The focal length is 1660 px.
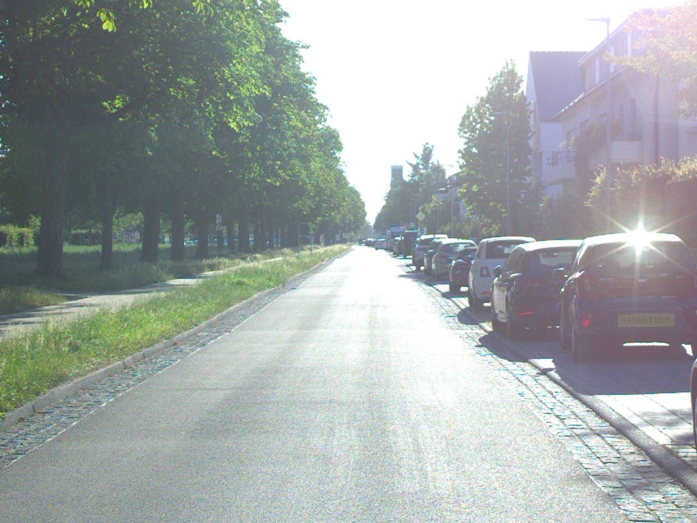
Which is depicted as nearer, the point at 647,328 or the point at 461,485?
the point at 461,485

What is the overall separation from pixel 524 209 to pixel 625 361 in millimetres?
58350

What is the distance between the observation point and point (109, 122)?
45119mm

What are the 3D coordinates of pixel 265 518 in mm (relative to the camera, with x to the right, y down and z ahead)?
(-435, 1331, 8684)

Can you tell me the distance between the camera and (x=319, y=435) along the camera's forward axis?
40.2 feet

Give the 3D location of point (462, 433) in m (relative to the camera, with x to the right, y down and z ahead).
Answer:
(0.85, 1.27, 12.36)

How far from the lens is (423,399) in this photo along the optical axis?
1473cm

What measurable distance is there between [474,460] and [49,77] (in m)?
33.7

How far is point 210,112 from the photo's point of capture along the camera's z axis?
51.5m

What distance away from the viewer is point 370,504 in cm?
919

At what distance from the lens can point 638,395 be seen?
49.0 feet

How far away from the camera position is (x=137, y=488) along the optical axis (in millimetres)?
9855

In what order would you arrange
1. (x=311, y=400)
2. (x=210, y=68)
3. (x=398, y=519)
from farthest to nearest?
(x=210, y=68), (x=311, y=400), (x=398, y=519)

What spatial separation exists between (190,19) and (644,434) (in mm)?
29664

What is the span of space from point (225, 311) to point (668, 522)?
74.0ft

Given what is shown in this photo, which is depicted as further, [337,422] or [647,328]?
[647,328]

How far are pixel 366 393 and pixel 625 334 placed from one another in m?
4.87

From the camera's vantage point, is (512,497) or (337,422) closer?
(512,497)

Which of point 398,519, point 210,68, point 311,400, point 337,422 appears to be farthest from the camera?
point 210,68

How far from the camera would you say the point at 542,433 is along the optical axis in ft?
40.9

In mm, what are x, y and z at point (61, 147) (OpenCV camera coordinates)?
(-7932, -3120, 46111)

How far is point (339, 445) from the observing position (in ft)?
38.1

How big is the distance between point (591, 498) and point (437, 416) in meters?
4.00
